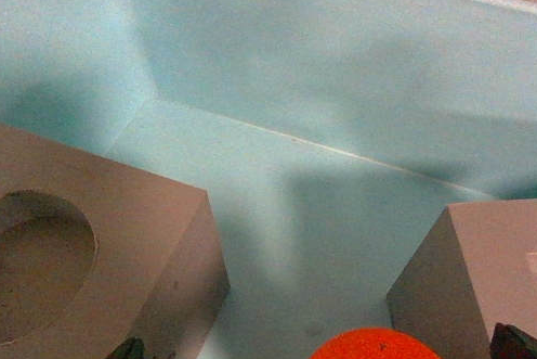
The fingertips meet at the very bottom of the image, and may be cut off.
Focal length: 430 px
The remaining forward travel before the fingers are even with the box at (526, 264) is 35mm.
